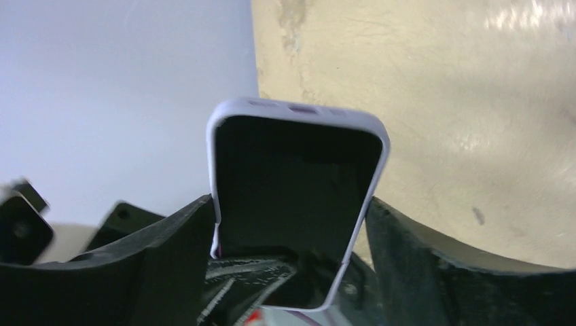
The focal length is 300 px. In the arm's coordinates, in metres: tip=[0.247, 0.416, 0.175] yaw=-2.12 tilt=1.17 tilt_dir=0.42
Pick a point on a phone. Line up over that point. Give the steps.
Phone: at (299, 154)
Where the gripper would land: (479, 176)
Gap right in the picture ≈ 0.021 m, after correcting for the viewing angle (in raw pixels, the point is left of the landing spot)
Gap up in the picture ≈ 0.037 m
Picture right, in the arm's axes = (cos(yaw), sin(yaw)) = (cos(-2.12), sin(-2.12)) = (-0.522, -0.853)
Picture up, in the arm's axes = (-sin(yaw), cos(yaw)) = (0.853, -0.522)
Move = gap right × picture right + gap up × picture up = 0.021 × (-0.522, -0.853) + 0.037 × (0.853, -0.522) = (0.021, -0.037) m
Goal = tip + move = (0.247, 0.416) + (0.021, -0.037) = (0.268, 0.379) m
Distance to move = √(0.021² + (-0.037)²) = 0.043 m
Lined up to begin with (within 0.02 m)? 0.043 ≥ 0.02, so no
